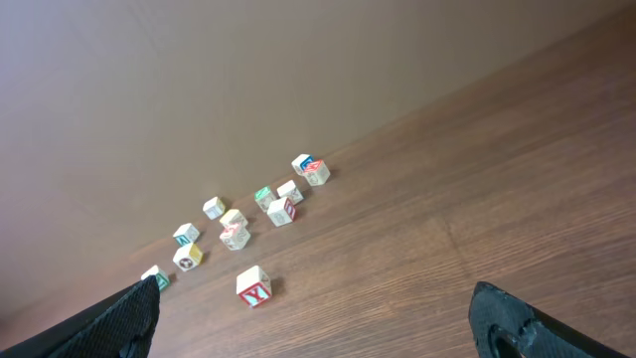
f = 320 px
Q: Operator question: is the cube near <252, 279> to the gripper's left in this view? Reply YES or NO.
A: YES
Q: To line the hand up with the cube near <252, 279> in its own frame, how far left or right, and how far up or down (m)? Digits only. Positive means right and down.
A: -0.073, 0.190
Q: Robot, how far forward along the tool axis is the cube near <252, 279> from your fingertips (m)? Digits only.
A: 0.218
